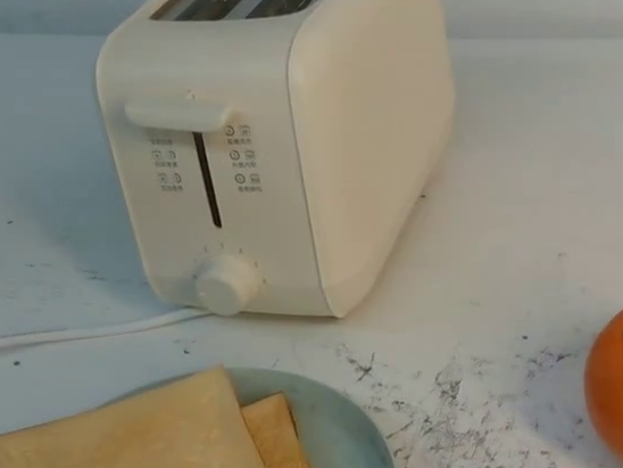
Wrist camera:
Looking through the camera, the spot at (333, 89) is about 0.496 m away.
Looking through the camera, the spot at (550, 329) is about 0.536 m away.
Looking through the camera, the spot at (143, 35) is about 0.521 m away.
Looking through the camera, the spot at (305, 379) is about 0.502 m away.
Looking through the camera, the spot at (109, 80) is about 0.514 m away.
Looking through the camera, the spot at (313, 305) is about 0.545 m away.
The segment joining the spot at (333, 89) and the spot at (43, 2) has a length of 0.724 m.
